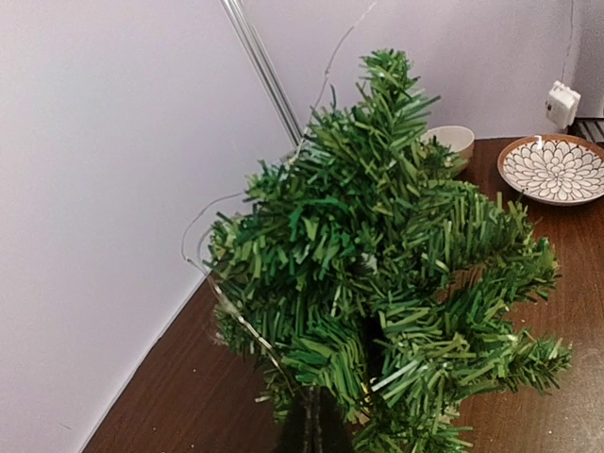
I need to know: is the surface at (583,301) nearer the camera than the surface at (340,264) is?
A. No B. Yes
A
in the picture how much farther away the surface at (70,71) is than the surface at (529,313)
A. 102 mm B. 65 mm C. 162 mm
A
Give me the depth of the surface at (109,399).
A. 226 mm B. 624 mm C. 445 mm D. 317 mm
C
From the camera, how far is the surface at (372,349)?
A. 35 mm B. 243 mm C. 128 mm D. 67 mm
C
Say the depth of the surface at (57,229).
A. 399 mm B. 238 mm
A
